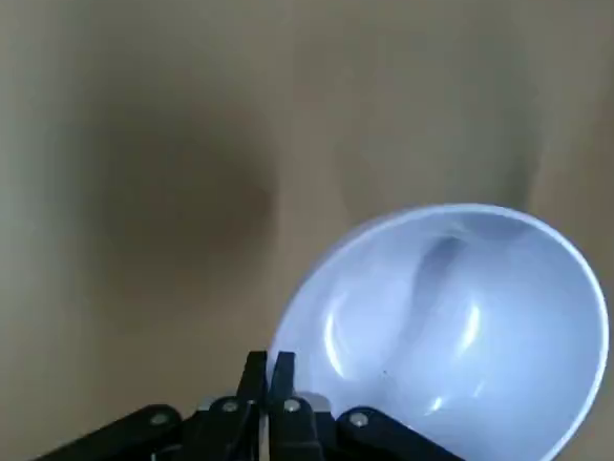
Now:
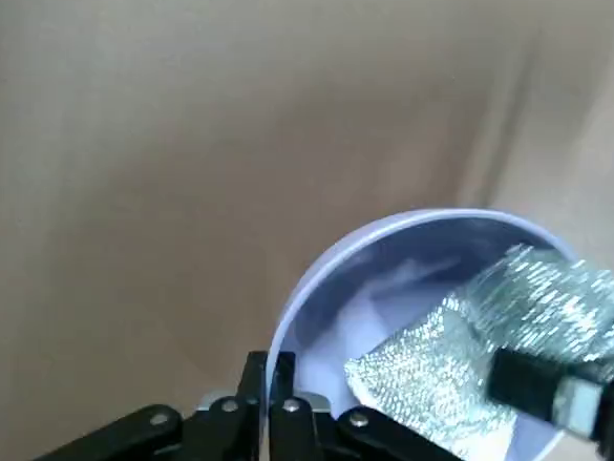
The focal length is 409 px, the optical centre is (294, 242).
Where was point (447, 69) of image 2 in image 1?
[440, 37]
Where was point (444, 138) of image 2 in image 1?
[446, 86]
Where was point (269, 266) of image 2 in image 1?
[342, 201]
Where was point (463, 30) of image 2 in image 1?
[446, 7]
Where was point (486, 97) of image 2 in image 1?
[470, 50]
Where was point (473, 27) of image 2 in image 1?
[453, 3]
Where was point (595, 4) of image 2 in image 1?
out of view
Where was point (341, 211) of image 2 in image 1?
[384, 153]
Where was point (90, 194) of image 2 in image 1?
[217, 176]
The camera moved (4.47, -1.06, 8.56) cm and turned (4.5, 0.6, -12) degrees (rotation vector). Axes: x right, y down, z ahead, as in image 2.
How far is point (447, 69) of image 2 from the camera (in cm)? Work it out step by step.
In image 1: (440, 37)
Lens distortion: small
With the camera's turn undone = (440, 37) rotated by (-4.5, -0.6, 12) degrees = (465, 109)
Disparity in y = 109 - 69 = 40 px
Pixels from centre = 109 - 242 = -133 px
Depth = (focal length × move down - pixels from centre × move ahead) / disparity = (409 × (-1.06) - (-133) × 8.56) / 40 = (-433.54 - (-1138.48)) / 40 = 704.94 / 40 = 17.6 cm
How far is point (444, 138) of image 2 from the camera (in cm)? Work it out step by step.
In image 1: (446, 86)
Lens distortion: small
With the camera's turn undone = (446, 86) rotated by (-4.5, -0.6, 12) degrees = (463, 155)
Disparity in x = 463 - 444 = 19 px
Pixels from centre = 463 - 294 = 169 px
Depth = (focal length × move right - pixels from centre × move ahead) / disparity = (409 × 4.47 - 169 × 8.56) / 19 = (1828.23 - 1446.64) / 19 = 381.59 / 19 = 20.1 cm
